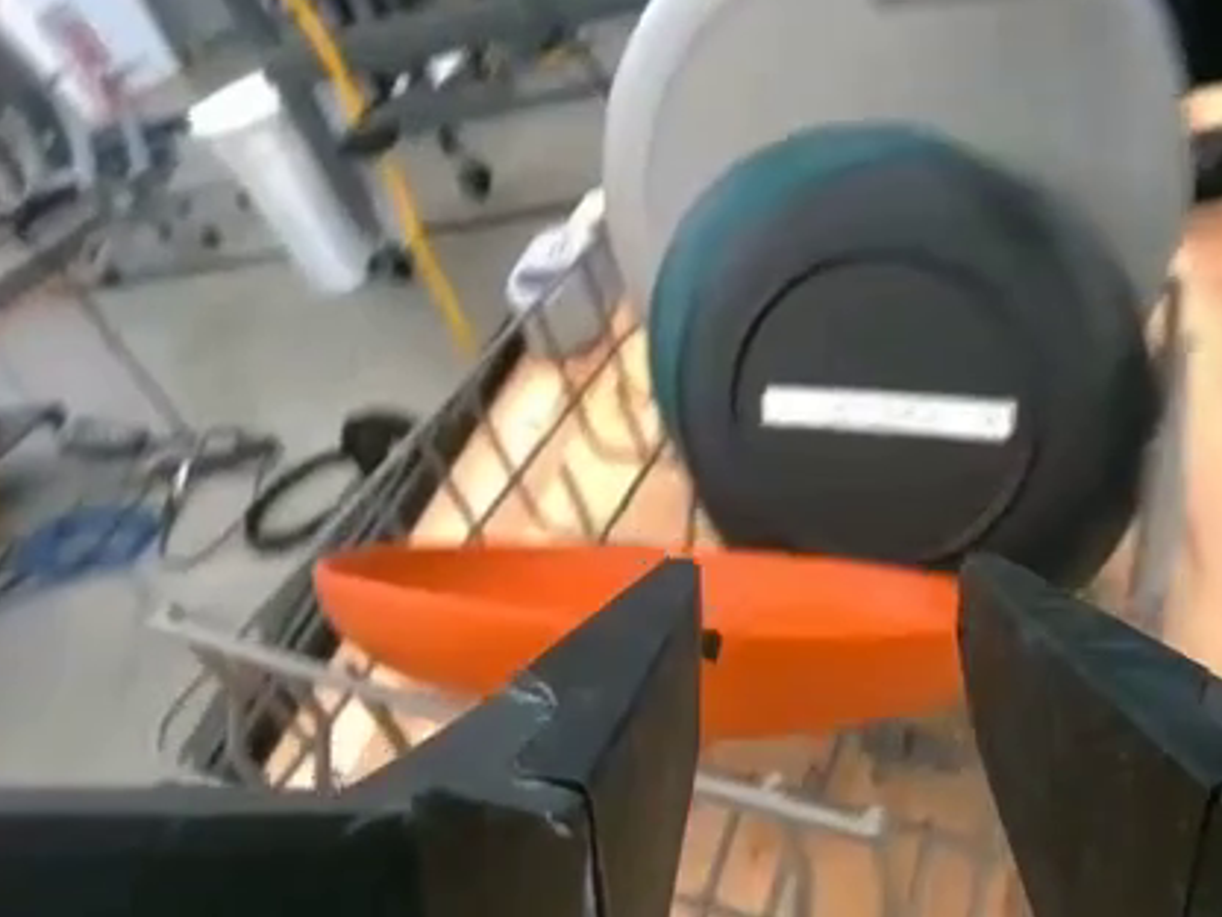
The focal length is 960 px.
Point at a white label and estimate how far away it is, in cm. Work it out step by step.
Pixel: (959, 418)
Edges: (761, 404), (1013, 422)
Size in the image = sqrt((1013 - 761)^2 + (422 - 404)^2) = 253 px
Physical size ≈ 9.8 cm
Distance = focal length * physical size / size in the image = 960 * 9.8 / 253 = 37.2 cm
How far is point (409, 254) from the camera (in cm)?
295.4
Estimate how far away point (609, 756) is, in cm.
6.4
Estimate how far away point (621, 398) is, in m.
0.631
